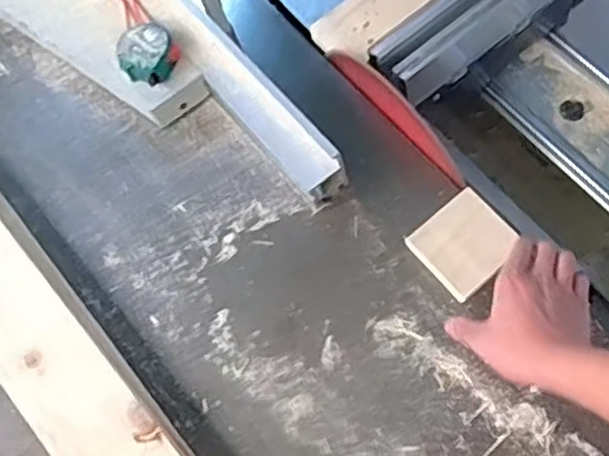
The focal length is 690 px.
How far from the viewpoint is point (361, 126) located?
0.821 meters

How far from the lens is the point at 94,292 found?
2.621 feet

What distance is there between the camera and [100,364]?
0.716 m

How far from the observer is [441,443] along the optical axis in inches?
26.43

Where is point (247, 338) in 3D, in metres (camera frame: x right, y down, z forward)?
(-0.057, 0.115, 0.750)

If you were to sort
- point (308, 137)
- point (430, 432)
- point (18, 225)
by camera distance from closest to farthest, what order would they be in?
1. point (430, 432)
2. point (308, 137)
3. point (18, 225)

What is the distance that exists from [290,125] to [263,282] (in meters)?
0.173

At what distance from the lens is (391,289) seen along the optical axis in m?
0.742

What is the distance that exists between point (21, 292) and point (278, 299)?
25.9 centimetres

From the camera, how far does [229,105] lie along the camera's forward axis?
31.83 inches

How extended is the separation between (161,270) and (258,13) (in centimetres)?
35.5

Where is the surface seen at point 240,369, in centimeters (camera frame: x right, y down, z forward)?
(-6.3, 14.6, 73.8)

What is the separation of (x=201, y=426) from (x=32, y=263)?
0.811 feet

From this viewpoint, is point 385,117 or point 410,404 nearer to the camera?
point 410,404

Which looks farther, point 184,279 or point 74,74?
point 74,74

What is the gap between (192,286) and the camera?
2.562 feet

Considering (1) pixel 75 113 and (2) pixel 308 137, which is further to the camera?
(1) pixel 75 113

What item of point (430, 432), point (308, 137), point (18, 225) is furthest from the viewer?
point (18, 225)

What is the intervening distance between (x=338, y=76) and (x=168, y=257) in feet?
0.962

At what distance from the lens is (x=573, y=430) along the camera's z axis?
651 mm

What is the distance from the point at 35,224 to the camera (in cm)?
83.3

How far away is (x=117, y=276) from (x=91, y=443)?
0.611 feet

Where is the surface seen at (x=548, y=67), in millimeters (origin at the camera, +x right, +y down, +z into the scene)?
(336, -221, 915)
